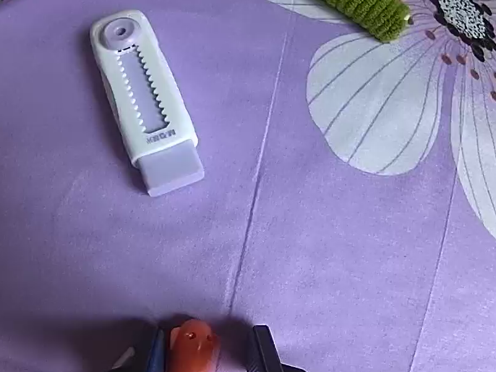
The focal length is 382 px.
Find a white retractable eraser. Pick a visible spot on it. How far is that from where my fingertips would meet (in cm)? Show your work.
Where the fingertips would meet: pixel (210, 343), depth ≈ 12.9 cm
White retractable eraser: pixel (143, 101), depth ≈ 12.7 cm
Ahead = object depth − fingertip depth = 12.7 − 12.9 = -0.2 cm
Right of the fingertips ≈ -2.4 cm
Down from the fingertips ≈ -8.5 cm
Total distance = √(ahead² + right² + down²) = √((-0.2)² + (-2.4)² + (-8.5)²) = 8.8 cm
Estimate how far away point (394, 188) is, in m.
0.137
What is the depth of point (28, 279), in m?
0.131
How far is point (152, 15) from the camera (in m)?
0.147
